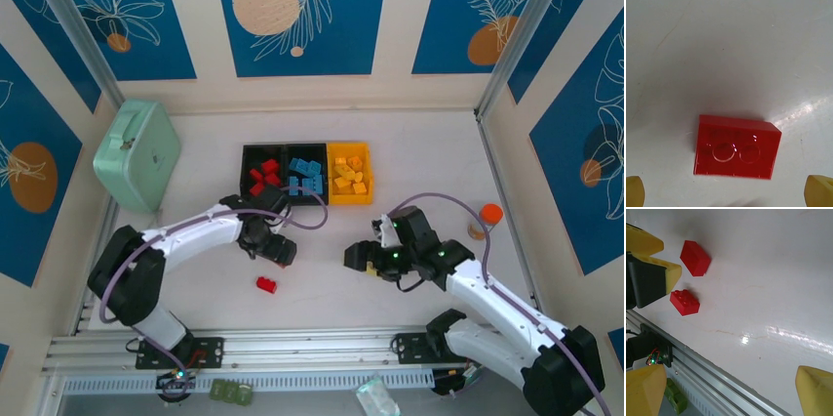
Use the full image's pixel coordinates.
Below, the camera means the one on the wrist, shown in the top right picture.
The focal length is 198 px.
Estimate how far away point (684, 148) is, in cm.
13.4
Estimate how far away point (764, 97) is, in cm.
13.0
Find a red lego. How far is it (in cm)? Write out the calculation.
Pixel: (736, 147)
Endpoints: (696, 144), (777, 152)
Span in the image = √((777 − 696)² + (152 − 144)²) = 81 px
Real span ≈ 4.8 cm
Depth = focal length × real span ÷ span in the image = 198 × 4.8 ÷ 81 = 11.7 cm
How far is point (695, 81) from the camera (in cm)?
12.2
